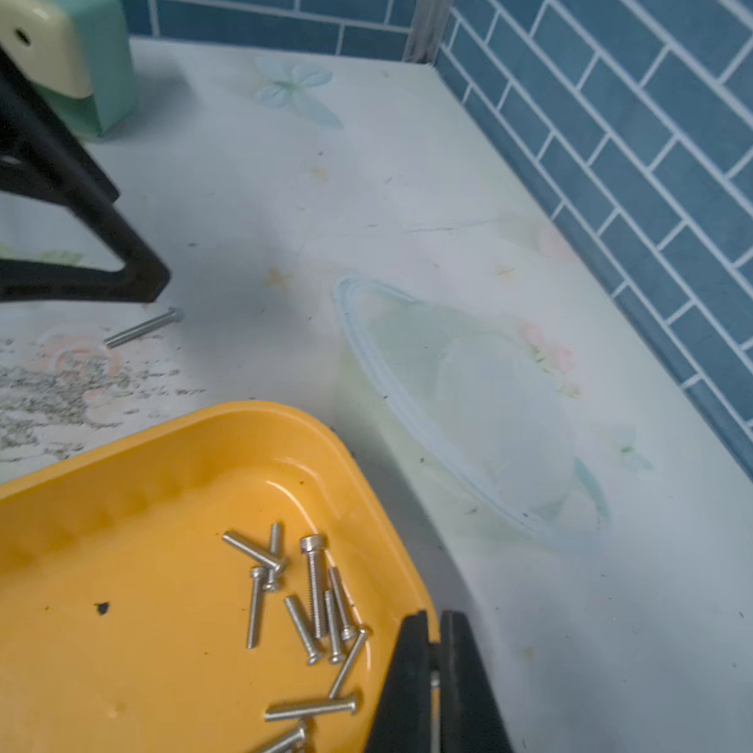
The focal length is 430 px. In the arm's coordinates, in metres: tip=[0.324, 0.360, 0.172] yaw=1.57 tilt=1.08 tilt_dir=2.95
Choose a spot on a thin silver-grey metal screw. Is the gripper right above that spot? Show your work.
Thin silver-grey metal screw: at (290, 601)
Going straight down, the gripper lands at: (320, 659)
Error right in the picture ≈ -0.019 m
Error up in the picture ≈ 0.024 m
Picture right, in the arm's axes = (cos(yaw), sin(yaw)) = (cos(1.57), sin(1.57)) = (0.001, 1.000)
Picture up, in the arm's axes = (-sin(yaw), cos(yaw)) = (-1.000, 0.001)
Move = error right × picture right + error up × picture up = -0.019 × (0.001, 1.000) + 0.024 × (-1.000, 0.001) = (-0.024, -0.019) m
New position = tip + move = (0.324, 0.360) + (-0.024, -0.019) = (0.300, 0.341) m
Length of the move = √((-0.024)² + (-0.019)²) = 0.031 m
Lined up (within 0.02 m)? 0.031 ≥ 0.02, so no
